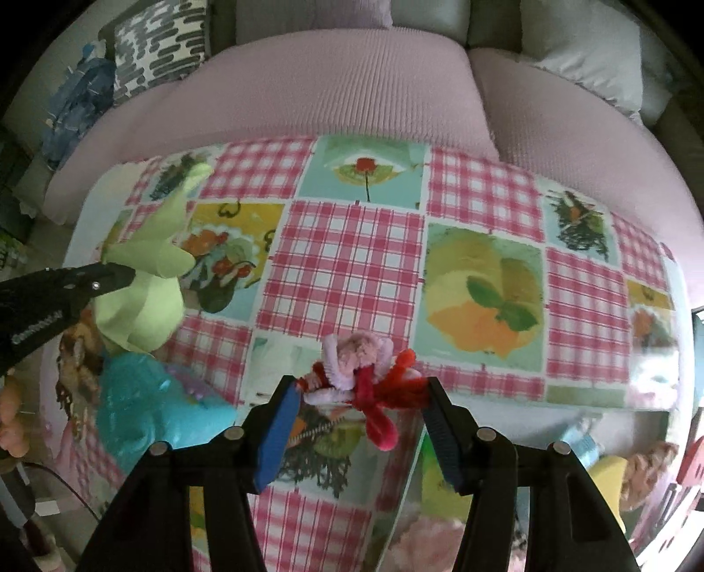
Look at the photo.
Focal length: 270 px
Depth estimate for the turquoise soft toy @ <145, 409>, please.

From the lens, the turquoise soft toy @ <145, 409> is about 11.3 cm away.

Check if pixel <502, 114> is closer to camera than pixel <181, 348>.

No

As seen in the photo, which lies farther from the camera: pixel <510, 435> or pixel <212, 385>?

Between pixel <510, 435> and pixel <212, 385>, the one lying at greater depth is pixel <212, 385>.

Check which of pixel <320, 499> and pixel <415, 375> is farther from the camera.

Seen from the camera, of pixel <320, 499> and pixel <415, 375> the further one is pixel <320, 499>.

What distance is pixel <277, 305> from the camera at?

The estimated depth of pixel <277, 305> from the camera is 21.4 cm.

